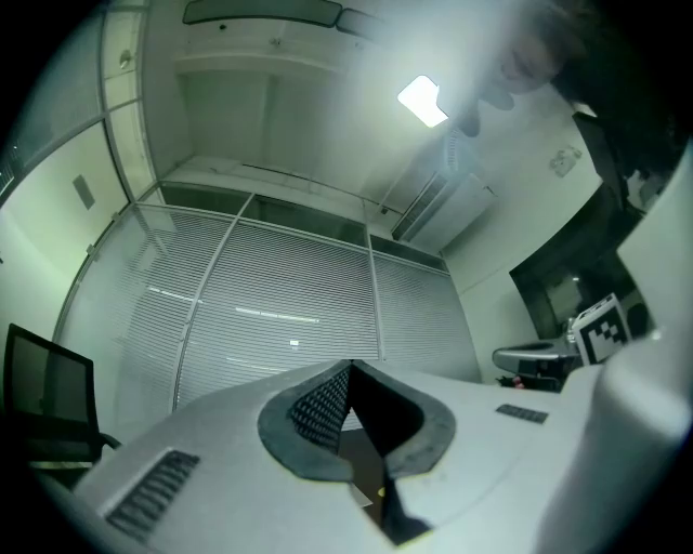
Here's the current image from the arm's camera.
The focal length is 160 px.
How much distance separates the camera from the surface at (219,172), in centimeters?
144.8cm.
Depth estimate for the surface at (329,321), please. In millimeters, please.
1128mm.
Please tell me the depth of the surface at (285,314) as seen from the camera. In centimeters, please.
102.9cm.
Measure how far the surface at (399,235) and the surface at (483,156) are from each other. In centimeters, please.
169.1cm.
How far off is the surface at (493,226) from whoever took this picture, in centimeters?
162.5cm.
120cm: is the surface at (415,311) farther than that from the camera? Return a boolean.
True
